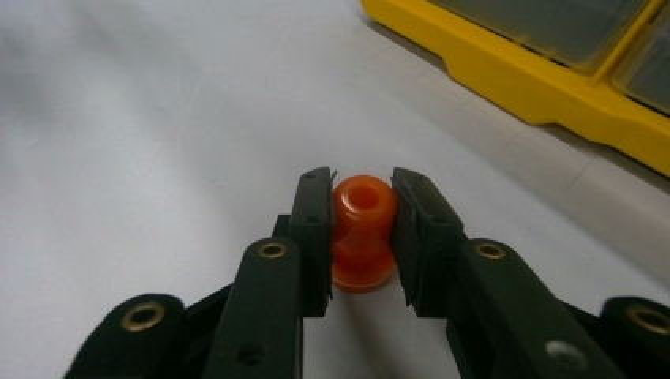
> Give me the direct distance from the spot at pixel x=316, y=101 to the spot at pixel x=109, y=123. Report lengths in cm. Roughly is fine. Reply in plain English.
Approximately 10 centimetres.
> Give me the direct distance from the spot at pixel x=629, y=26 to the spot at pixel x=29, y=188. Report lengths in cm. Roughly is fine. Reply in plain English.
Approximately 24 centimetres.
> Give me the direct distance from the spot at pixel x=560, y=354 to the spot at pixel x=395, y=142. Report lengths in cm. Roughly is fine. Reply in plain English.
Approximately 12 centimetres.
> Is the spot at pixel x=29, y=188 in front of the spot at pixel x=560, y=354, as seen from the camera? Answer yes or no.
No
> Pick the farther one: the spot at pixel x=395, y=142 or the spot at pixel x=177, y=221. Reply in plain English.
The spot at pixel x=395, y=142 is further.
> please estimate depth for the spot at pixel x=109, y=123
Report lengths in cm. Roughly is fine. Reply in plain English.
About 16 centimetres from the camera.
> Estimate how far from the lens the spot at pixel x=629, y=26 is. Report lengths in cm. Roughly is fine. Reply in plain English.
About 13 centimetres.
